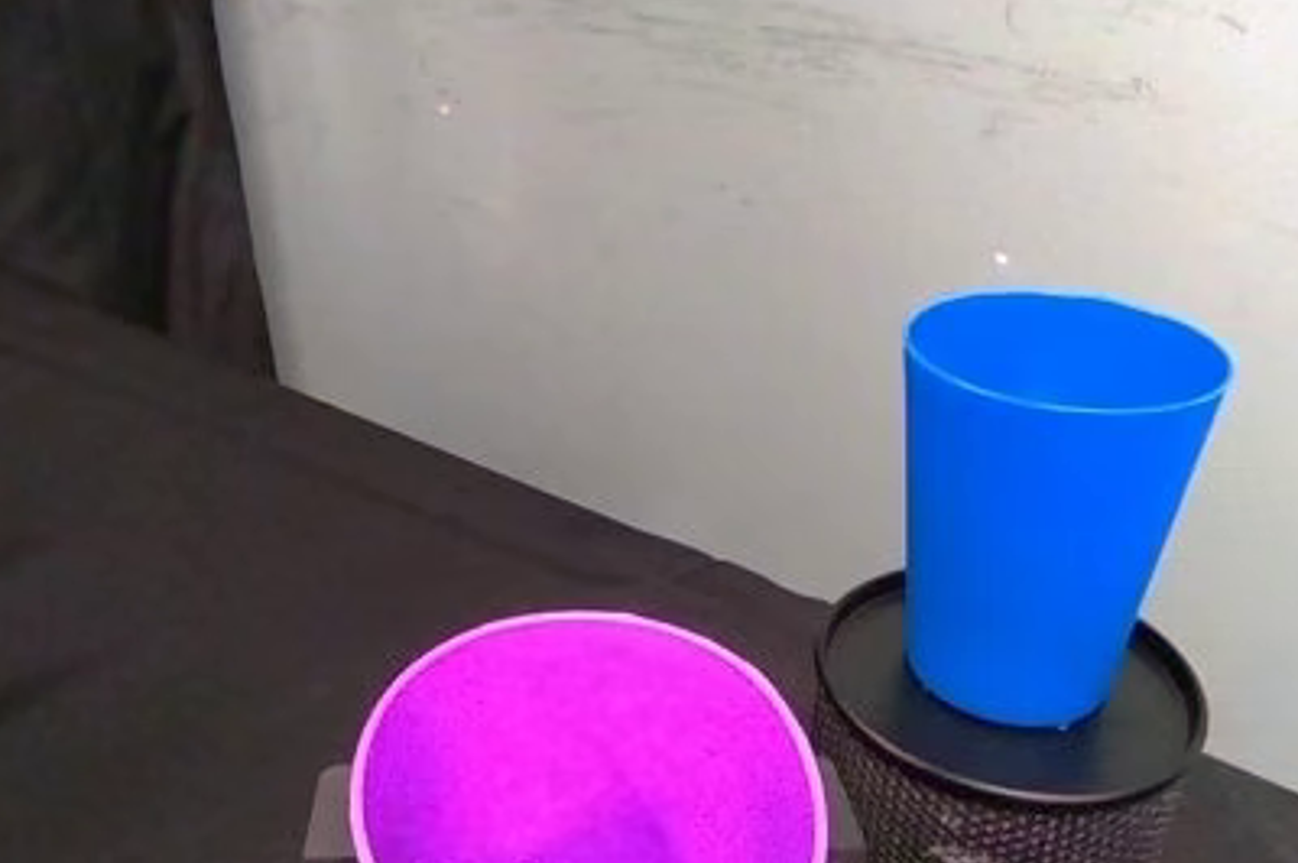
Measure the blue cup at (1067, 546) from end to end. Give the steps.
True size ≈ 9.6 cm
Edges: (1067, 296), (1067, 725)
Apparent size = 725 - 296 = 429 px
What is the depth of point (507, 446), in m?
1.023
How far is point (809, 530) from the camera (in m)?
0.858
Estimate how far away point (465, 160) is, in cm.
94.0
